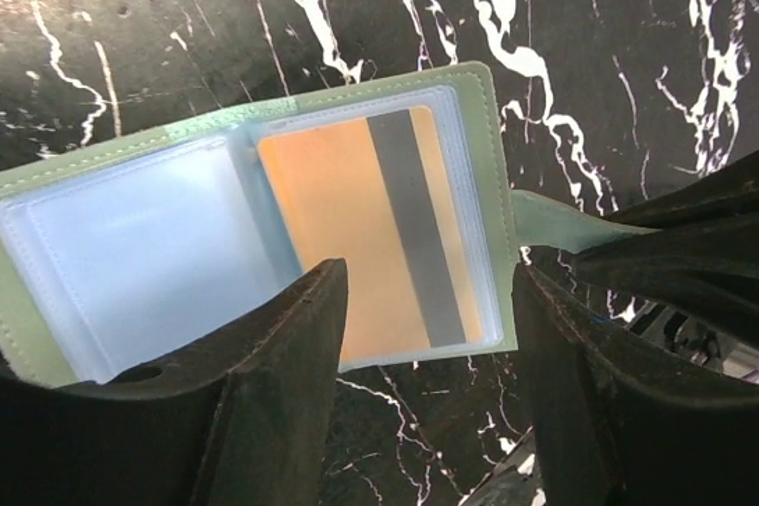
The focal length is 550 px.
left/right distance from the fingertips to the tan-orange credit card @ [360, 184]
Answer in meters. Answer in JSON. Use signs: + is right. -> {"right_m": -0.020}
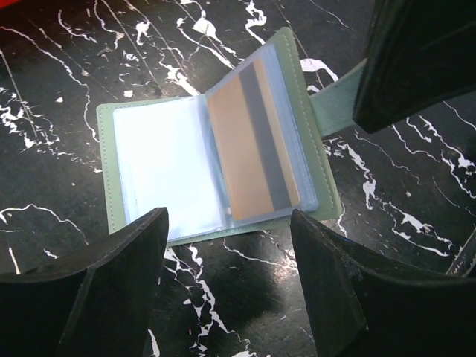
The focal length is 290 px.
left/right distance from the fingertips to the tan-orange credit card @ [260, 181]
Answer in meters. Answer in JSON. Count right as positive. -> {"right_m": 0.018}
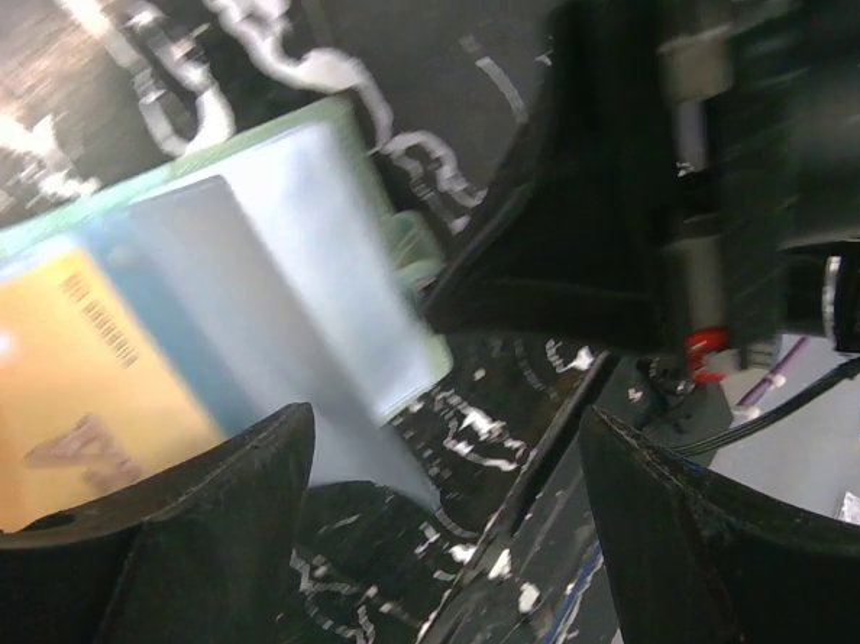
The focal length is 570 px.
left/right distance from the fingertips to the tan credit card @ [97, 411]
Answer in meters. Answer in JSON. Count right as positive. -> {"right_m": -0.087}
